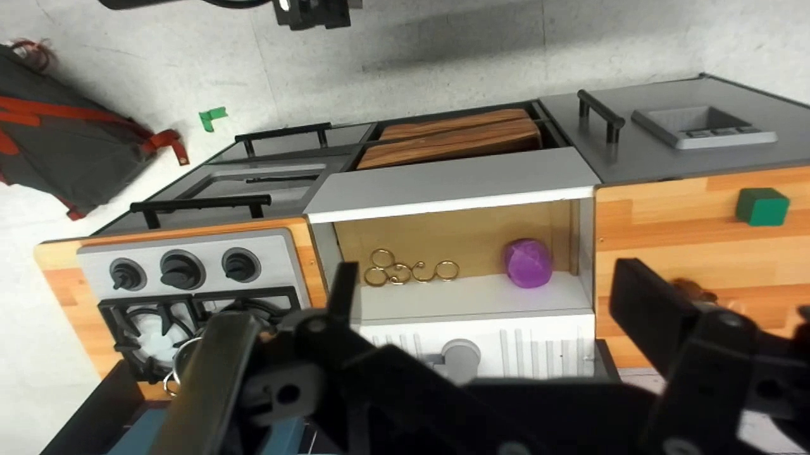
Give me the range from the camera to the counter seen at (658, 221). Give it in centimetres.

50.1 cm.

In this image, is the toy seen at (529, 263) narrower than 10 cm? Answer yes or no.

Yes.

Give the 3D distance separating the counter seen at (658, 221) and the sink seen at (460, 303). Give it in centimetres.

25.9 cm.

